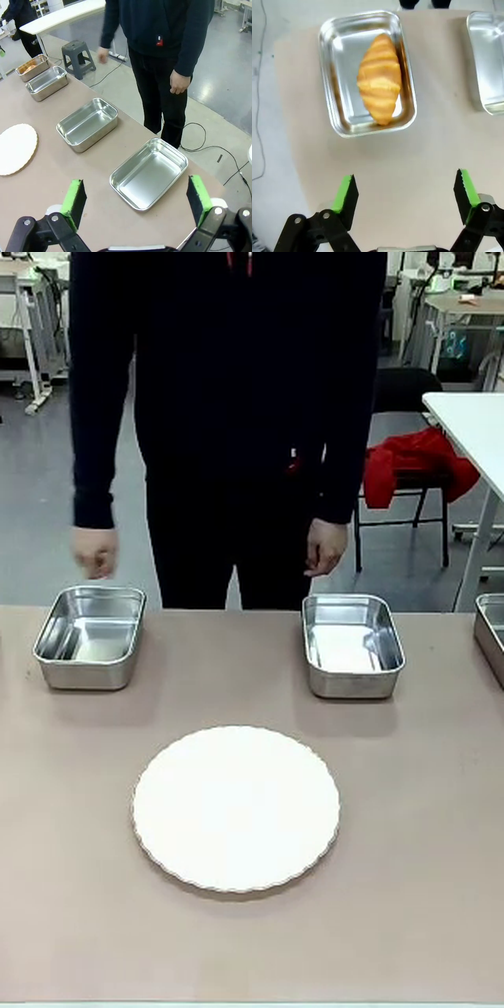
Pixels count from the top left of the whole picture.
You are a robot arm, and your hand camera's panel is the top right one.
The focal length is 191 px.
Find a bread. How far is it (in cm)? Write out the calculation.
Position in the image: (378, 78)
Endpoints: (357, 81), (401, 78)
Apparent size = √((401 - 357)² + (81 - 78)²) = 44 px
Physical size ≈ 6.8 cm
Distance from the camera = focal length · physical size / apparent size = 191 · 6.8 / 44 = 29.5 cm
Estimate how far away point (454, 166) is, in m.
0.35
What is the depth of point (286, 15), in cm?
107.5
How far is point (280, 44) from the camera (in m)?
0.29
